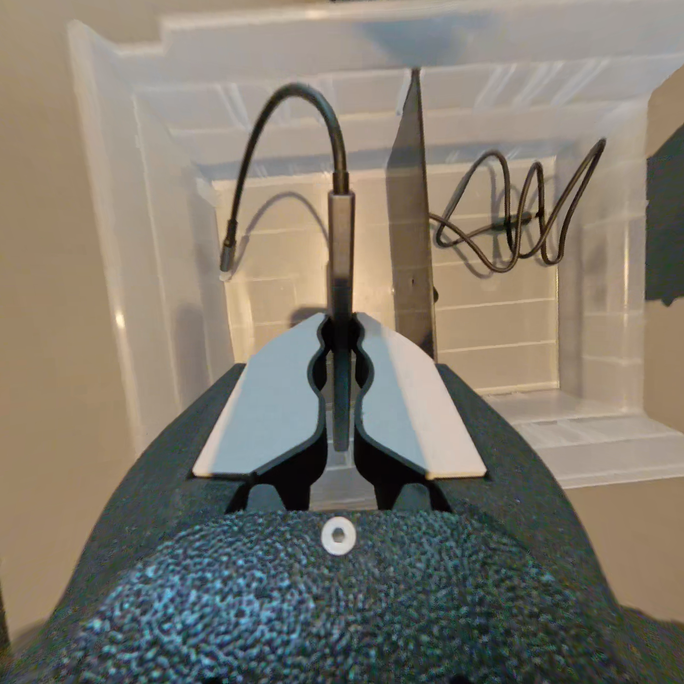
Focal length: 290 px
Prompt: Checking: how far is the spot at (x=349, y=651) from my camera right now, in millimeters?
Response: approximately 38 millimeters

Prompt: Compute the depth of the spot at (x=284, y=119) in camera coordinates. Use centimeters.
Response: approximately 16.3 centimeters

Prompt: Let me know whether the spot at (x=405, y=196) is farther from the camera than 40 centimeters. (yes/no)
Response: no

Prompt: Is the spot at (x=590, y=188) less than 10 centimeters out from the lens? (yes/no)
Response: no

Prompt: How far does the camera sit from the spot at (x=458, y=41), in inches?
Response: approximately 5.1 inches

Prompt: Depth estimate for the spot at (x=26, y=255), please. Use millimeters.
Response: approximately 212 millimeters

